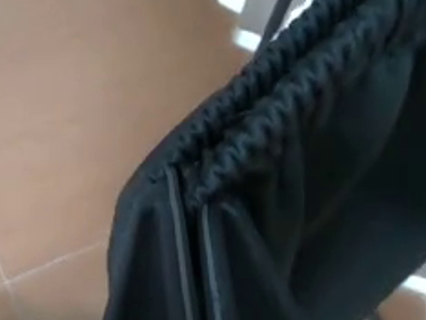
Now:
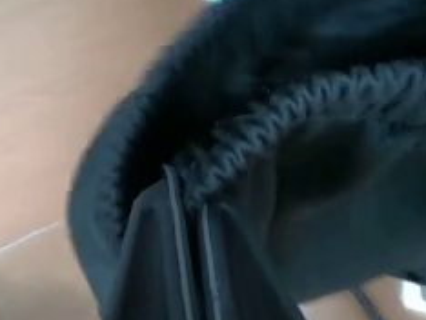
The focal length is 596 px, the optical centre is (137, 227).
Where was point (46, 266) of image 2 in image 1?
[70, 290]
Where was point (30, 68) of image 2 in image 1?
[64, 99]
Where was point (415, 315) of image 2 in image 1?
out of view
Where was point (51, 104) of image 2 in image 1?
[83, 134]
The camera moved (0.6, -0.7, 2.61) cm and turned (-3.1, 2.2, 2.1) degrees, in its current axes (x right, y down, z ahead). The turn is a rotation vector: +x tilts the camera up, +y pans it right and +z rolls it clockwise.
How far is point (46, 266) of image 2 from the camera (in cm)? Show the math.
Same point in image 1: (70, 290)
Lens distortion: small
Corrected for the turn = (70, 290) rotated by (3.1, -2.2, -2.1) degrees = (49, 261)
Disparity in y = 261 − 266 = -5 px, too small to triangulate
Depth by eye ≈ 127.7 cm
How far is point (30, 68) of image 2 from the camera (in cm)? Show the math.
Same point in image 1: (64, 99)
Lens distortion: small
Corrected for the turn = (64, 99) rotated by (3.1, -2.2, -2.1) degrees = (34, 67)
Disparity in x = 34 − 30 = 4 px, too small to triangulate
Depth by eye ≈ 145.0 cm
